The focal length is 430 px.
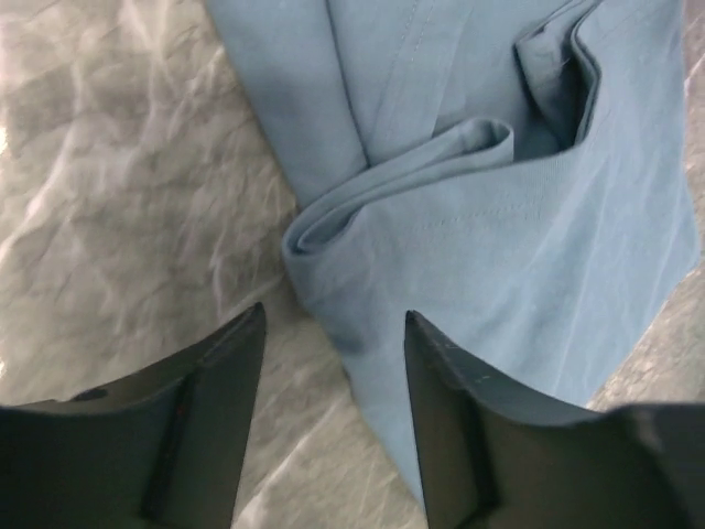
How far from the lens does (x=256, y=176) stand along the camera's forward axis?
0.522ft

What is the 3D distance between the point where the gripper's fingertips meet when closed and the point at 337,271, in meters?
0.022

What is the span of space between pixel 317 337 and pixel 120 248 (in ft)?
0.283

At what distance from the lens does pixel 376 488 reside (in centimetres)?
22.9

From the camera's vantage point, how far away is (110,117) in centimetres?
13.2

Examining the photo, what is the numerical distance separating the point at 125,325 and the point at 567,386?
0.854 ft

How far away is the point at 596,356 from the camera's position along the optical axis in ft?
0.941

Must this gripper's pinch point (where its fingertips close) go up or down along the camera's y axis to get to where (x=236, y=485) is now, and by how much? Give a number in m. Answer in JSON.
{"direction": "down", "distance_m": 0.040}

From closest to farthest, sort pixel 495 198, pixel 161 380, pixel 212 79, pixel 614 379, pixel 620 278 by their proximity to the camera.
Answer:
pixel 161 380 → pixel 212 79 → pixel 495 198 → pixel 620 278 → pixel 614 379

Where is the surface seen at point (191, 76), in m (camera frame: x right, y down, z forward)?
(-0.052, -0.063, 0.141)

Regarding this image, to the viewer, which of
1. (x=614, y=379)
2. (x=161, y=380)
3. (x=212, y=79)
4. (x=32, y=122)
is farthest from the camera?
(x=614, y=379)

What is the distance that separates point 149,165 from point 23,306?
5.8cm

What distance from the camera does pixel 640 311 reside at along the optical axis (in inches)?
11.83

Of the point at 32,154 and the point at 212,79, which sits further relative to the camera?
the point at 212,79

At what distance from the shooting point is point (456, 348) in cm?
10.5

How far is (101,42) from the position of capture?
0.126 m

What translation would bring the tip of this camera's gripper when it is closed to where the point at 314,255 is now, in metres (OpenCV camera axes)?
(-0.007, -0.022, 0.007)

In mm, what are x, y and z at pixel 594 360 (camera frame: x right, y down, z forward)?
(163, 63, 287)

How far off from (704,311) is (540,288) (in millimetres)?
298

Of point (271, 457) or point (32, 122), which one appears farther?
point (271, 457)

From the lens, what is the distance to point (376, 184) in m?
0.167

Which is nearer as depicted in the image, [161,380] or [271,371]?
[161,380]

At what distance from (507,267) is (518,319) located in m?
0.046

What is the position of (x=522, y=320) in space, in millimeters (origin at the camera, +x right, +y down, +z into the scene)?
(94, 29, 234)

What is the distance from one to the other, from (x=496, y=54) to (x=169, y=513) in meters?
0.211

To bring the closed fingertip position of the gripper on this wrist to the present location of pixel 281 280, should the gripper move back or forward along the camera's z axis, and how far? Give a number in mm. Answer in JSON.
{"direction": "forward", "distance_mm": 24}

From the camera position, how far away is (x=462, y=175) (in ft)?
0.538
